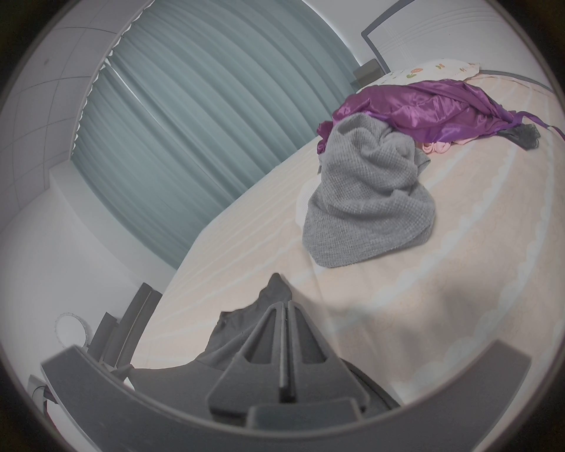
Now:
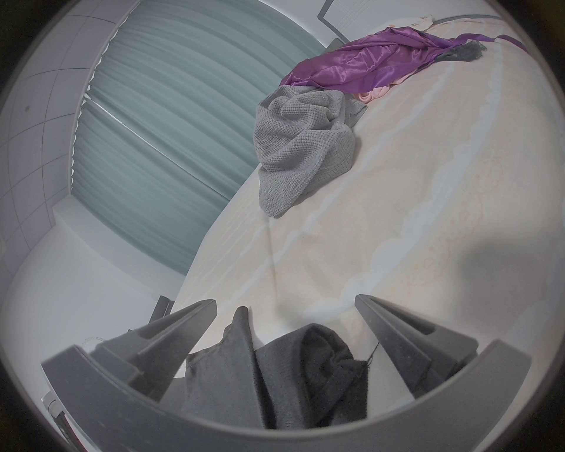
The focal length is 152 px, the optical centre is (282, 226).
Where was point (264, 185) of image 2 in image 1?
[319, 226]
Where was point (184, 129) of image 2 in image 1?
[200, 118]
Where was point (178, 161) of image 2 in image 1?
[187, 150]
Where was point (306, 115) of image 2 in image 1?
[399, 170]
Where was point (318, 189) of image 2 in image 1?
[389, 254]
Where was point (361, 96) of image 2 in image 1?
[424, 146]
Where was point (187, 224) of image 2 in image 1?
[184, 216]
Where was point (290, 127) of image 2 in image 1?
[376, 176]
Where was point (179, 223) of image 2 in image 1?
[177, 213]
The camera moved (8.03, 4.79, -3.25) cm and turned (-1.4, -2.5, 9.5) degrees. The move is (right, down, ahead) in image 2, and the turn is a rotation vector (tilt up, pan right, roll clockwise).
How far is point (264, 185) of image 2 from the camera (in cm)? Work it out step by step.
Same point in image 1: (319, 226)
Lens distortion: small
Without the rotation = (319, 226) rotated by (1.4, 2.5, -9.5) degrees = (325, 216)
Shift in x = 325 - 264 = 61 px
Pixels from centre = 325 - 282 = 43 px
Depth = (focal length · move right - pixels from centre · move ahead) / shift = (152 · 8.03 - 43 · (-3.25)) / 61 = (1220.56 - (-139.75)) / 61 = 1360.31 / 61 = 22.3 cm
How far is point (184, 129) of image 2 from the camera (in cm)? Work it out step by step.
Same point in image 1: (200, 118)
Lens distortion: too large to triangulate
Estimated depth ≈ 110.2 cm
